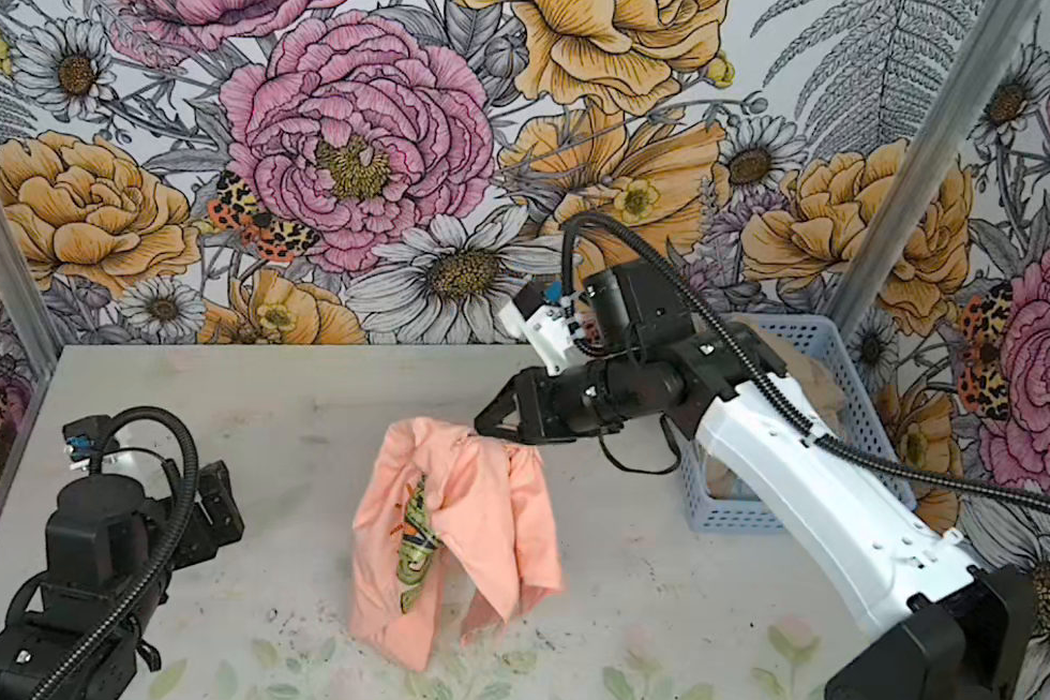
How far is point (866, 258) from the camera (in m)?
1.126
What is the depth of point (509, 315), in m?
0.756
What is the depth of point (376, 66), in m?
0.946
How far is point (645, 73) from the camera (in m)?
0.953
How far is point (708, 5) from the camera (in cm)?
89.6
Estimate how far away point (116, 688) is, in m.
0.540
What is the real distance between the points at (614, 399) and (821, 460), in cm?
18.1
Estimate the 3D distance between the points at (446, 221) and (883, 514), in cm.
72.6
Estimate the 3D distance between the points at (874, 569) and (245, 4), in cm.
81.7
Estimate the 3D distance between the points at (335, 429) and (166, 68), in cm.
48.5
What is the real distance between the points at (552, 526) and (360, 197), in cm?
55.2
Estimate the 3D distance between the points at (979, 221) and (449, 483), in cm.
72.2
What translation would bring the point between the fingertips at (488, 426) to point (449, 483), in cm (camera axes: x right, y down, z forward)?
-4.1, 5.3, -5.4
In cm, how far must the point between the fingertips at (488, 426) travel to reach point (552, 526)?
12.1
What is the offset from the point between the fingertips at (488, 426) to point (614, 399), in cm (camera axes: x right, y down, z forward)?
9.2, -2.2, -12.7
